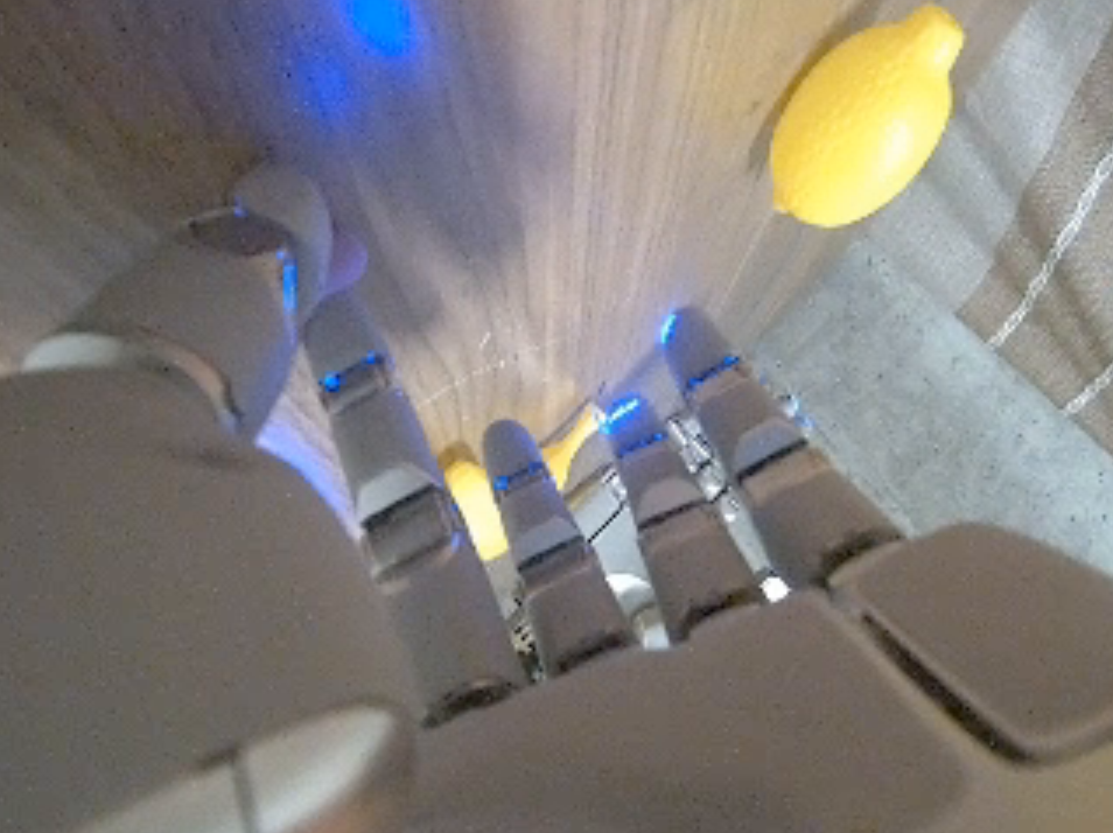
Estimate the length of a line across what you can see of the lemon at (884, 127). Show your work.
Physical size ≈ 5.2 cm
Edge pixels: (809, 70), (926, 158)
Size in pixels = √((926 - 809)² + (158 - 70)²) = 146 px
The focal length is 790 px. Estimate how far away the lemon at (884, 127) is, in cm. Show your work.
Depth = focal length · physical size / size in pixels = 790 · 5.2 / 146 = 28.1 cm
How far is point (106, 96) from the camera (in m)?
0.10
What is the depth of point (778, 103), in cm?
30.0
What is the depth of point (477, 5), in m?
0.13
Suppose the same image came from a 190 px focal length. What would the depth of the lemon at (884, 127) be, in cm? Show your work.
Depth = focal length · physical size / size in pixels = 190 · 5.2 / 146 = 6.8 cm
